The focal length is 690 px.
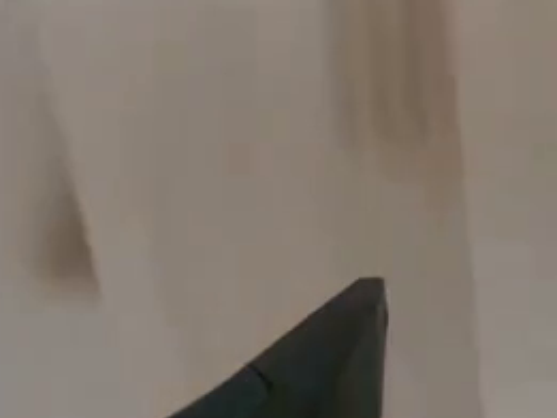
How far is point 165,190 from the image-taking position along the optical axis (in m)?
0.173

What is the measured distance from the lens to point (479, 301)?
6.03 inches

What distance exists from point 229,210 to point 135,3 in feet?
0.165

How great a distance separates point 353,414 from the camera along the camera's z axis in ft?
0.258

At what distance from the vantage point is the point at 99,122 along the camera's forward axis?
174 millimetres

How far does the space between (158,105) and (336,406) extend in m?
0.111

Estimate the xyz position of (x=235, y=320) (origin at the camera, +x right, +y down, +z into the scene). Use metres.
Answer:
(-0.009, 0.027, 0.176)

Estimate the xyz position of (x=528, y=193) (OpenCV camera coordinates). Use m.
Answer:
(0.053, -0.003, 0.142)

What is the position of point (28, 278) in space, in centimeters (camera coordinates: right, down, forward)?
(-6.1, 1.7, 19.4)

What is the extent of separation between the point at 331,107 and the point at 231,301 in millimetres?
55

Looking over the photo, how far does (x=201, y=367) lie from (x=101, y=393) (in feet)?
0.100

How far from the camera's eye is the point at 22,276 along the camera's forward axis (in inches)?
7.64

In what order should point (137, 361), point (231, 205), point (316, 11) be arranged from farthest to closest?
1. point (137, 361)
2. point (231, 205)
3. point (316, 11)

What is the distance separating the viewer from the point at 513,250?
0.482ft

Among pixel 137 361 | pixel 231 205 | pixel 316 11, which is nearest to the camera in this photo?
pixel 316 11

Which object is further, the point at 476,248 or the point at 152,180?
the point at 152,180

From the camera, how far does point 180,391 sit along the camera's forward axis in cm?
18.8

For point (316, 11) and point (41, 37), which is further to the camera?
point (41, 37)

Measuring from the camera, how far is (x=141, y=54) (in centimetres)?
16.5

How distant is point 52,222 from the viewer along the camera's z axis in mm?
186

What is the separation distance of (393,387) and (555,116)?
0.076 metres

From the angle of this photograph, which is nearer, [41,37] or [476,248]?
[476,248]

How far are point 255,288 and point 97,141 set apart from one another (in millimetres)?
51
